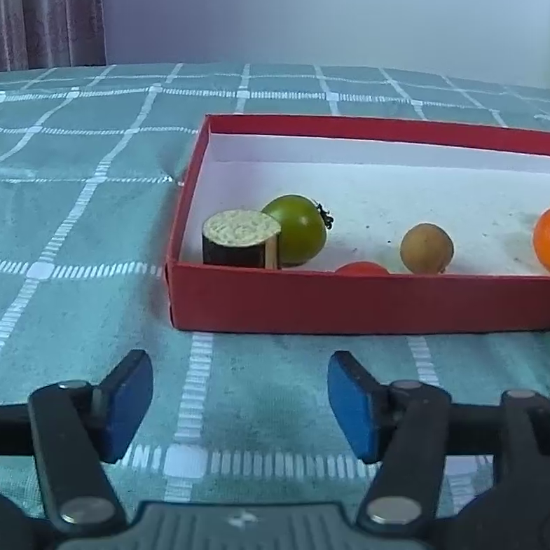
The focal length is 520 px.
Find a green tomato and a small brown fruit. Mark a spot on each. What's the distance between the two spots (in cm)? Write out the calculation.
Green tomato: at (305, 225), depth ≈ 24.1 cm
Small brown fruit: at (425, 247), depth ≈ 23.6 cm
Offset in the image plane ≈ 5.8 cm
Depth offset = 24.1 - 23.6 = 0.5 cm
Distance = sqrt(offset in the image plane^2 + depth offset^2) = sqrt(5.8^2 + 0.5^2) = 5.8 cm
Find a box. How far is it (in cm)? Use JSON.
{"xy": [382, 177], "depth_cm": 34.5}
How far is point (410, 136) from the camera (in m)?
0.359
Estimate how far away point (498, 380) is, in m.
0.188
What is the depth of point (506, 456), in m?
0.070
